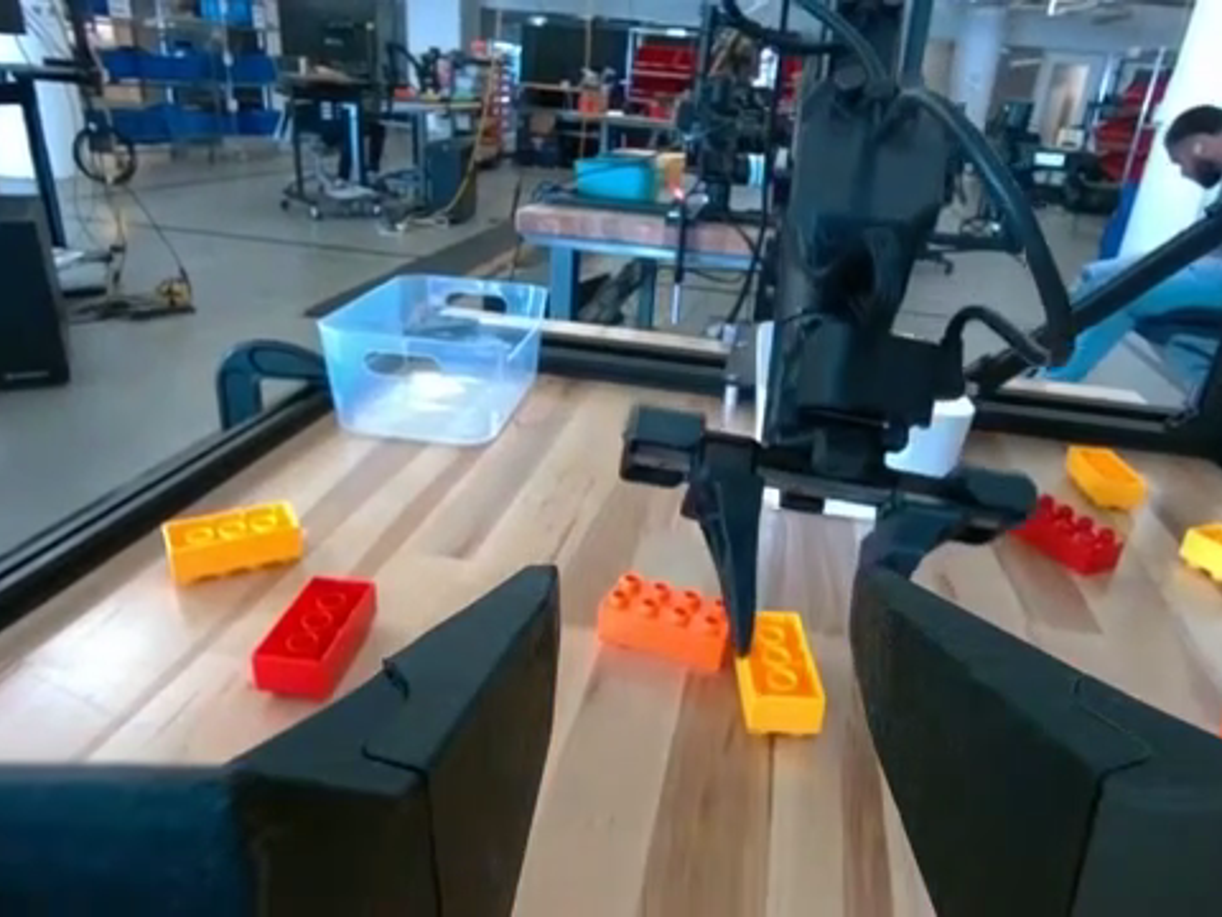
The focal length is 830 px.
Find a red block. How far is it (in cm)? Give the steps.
Location: (309, 648)
Edge pixels: (283, 614), (351, 659)
Apparent span = √((351 - 283)² + (659 - 614)²) = 82 px
Real span ≈ 3.9 cm
Distance from the camera = focal length · real span / apparent span = 830 · 3.9 / 82 = 39.5 cm
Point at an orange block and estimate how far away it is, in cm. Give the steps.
Location: (658, 620)
Edge pixels: (656, 652), (675, 588)
Apparent span = √((675 - 656)² + (652 - 588)²) = 67 px
Real span ≈ 3.3 cm
Distance from the camera = focal length · real span / apparent span = 830 · 3.3 / 67 = 40.9 cm
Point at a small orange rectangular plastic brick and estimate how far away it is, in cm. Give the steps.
Location: (777, 673)
Edge pixels: (737, 673), (818, 673)
Apparent span = 818 - 737 = 81 px
Real span ≈ 3.6 cm
Distance from the camera = focal length · real span / apparent span = 830 · 3.6 / 81 = 36.9 cm
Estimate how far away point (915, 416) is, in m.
0.345
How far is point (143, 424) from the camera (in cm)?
256.2
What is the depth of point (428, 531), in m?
0.501
